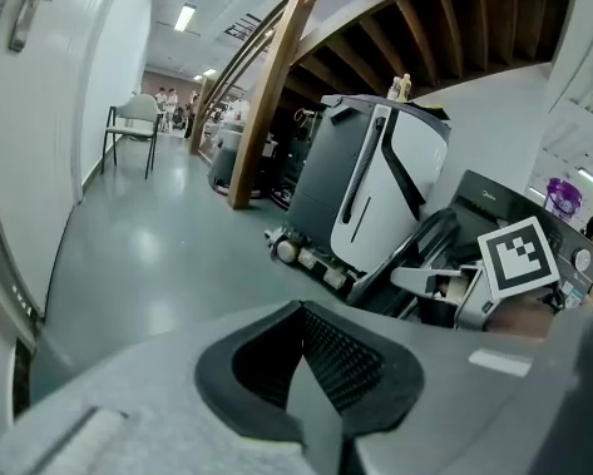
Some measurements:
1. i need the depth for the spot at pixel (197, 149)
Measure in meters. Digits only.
2.78
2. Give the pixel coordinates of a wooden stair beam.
(276, 82)
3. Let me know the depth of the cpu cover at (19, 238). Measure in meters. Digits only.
no cpu cover in this image
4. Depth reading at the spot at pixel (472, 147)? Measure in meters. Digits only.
1.19
